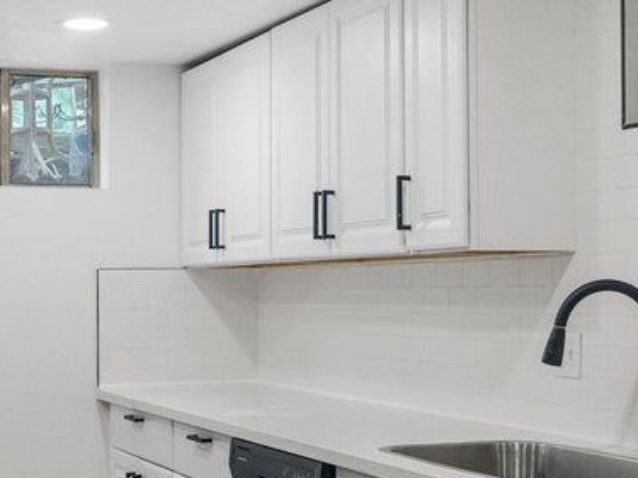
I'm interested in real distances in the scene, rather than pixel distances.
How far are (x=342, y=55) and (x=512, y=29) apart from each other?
687 millimetres

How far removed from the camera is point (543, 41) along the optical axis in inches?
131

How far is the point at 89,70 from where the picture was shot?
17.0ft

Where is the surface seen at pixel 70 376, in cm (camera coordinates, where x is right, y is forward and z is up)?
(-96, 497, -53)

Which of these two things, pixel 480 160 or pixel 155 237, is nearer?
pixel 480 160

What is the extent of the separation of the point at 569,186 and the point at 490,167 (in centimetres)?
23

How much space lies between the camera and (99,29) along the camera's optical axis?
438cm

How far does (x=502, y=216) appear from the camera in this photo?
3263mm

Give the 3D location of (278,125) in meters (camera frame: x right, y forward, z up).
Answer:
(-0.14, 4.27, 0.37)

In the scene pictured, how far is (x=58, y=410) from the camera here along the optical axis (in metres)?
4.94

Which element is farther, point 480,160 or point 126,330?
point 126,330

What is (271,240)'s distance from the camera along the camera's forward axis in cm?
432

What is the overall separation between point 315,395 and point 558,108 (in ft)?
5.56

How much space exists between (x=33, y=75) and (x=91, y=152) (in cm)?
38

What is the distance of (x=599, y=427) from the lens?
127 inches

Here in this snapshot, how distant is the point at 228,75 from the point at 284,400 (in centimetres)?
117

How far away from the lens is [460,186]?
325 cm

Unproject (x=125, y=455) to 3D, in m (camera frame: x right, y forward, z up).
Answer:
(-0.72, 4.76, -0.80)

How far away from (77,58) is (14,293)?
0.92 m

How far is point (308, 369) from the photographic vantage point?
15.8ft
